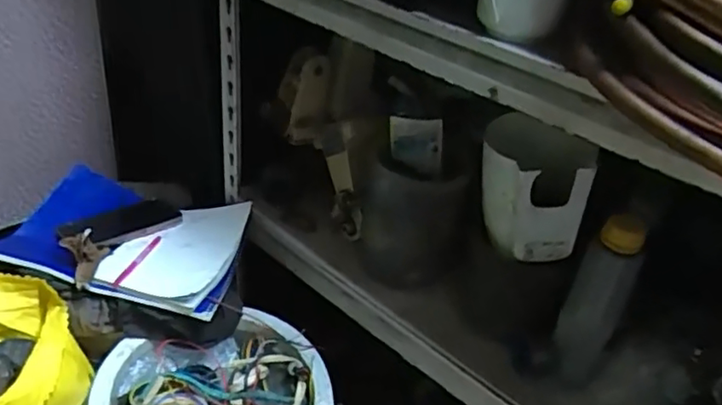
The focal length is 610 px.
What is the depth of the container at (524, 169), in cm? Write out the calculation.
Endpoints: (526, 115), (526, 262)
True span ≈ 16.8 cm
Apparent span = 262 - 115 = 147 px
Depth = focal length × true span / apparent span = 610 × 16.8 / 147 = 69.7 cm
